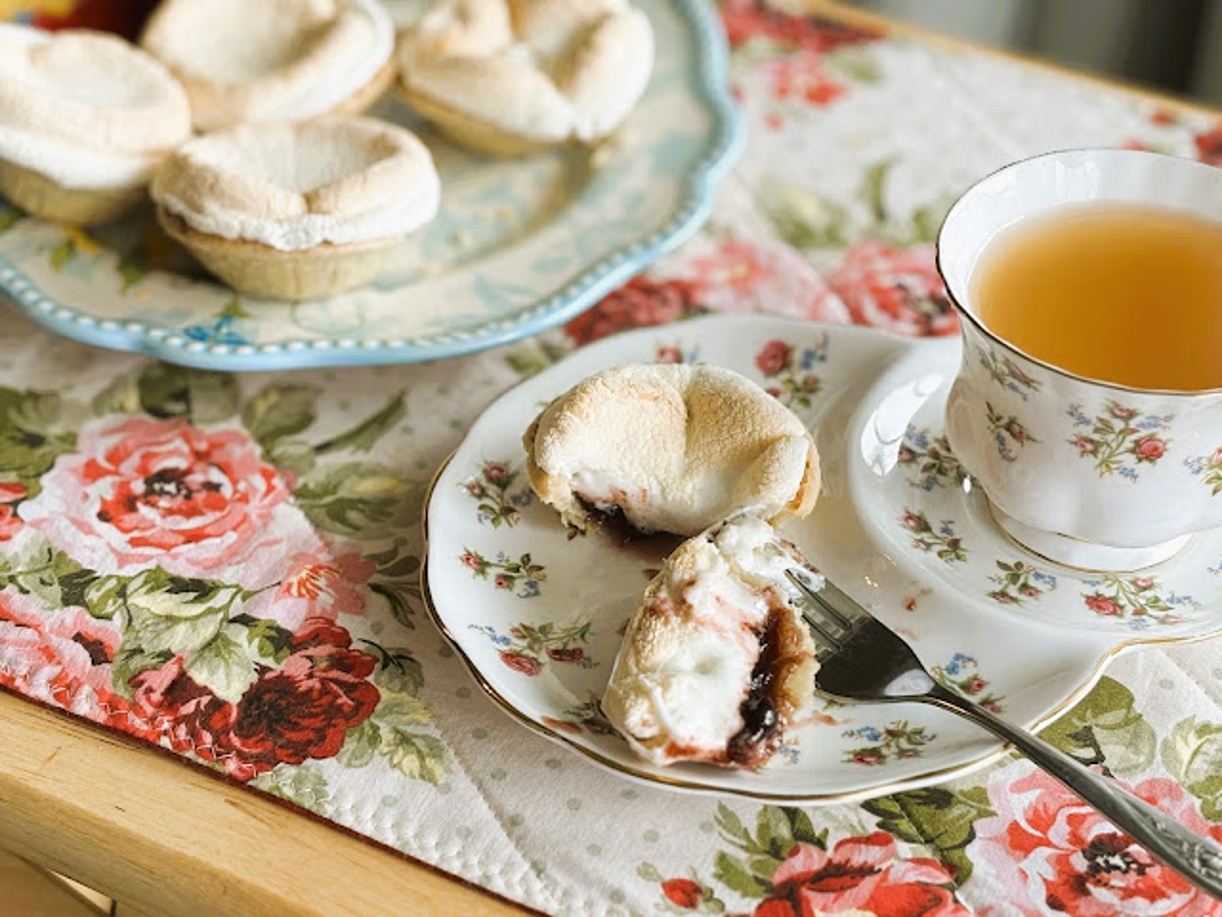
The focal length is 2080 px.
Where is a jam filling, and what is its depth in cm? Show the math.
Location: (760, 702)
Opposite edges: (749, 767), (778, 608)
Apparent span = sqrt((778 - 749)^2 + (767 - 608)^2) = 162 px
Actual span: about 3.2 cm
Distance from the camera = focal length * actual span / apparent span = 2080 * 3.2 / 162 = 41.1 cm
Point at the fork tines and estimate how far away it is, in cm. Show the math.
Location: (827, 610)
Opposite edges: (793, 570), (848, 635)
Apparent span = sqrt((848 - 793)^2 + (635 - 570)^2) = 85 px
Actual span: about 1.8 cm
Distance from the camera = focal length * actual span / apparent span = 2080 * 1.8 / 85 = 44.0 cm
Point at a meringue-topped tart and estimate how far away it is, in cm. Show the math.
Location: (669, 451)
Opposite edges: (524, 444), (818, 455)
Apparent span = sqrt((818 - 524)^2 + (455 - 444)^2) = 294 px
Actual span: about 6.6 cm
Distance from the camera = focal length * actual span / apparent span = 2080 * 6.6 / 294 = 46.7 cm
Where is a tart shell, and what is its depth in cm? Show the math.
Location: (281, 264)
Opposite edges: (163, 228), (375, 274)
Apparent span = sqrt((375 - 163)^2 + (274 - 228)^2) = 217 px
Actual span: about 5.6 cm
Distance from the camera = focal length * actual span / apparent span = 2080 * 5.6 / 217 = 53.7 cm
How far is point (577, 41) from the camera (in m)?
0.61
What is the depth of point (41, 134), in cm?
53.7
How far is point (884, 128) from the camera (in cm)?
64.4
